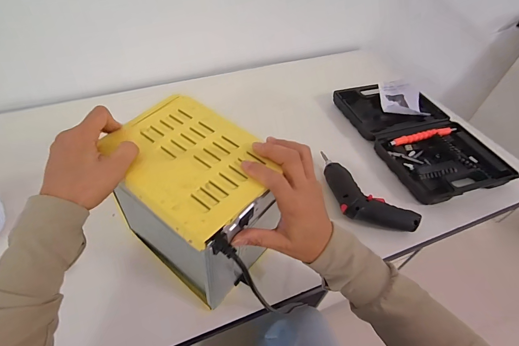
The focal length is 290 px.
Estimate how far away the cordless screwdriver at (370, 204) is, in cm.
51.8
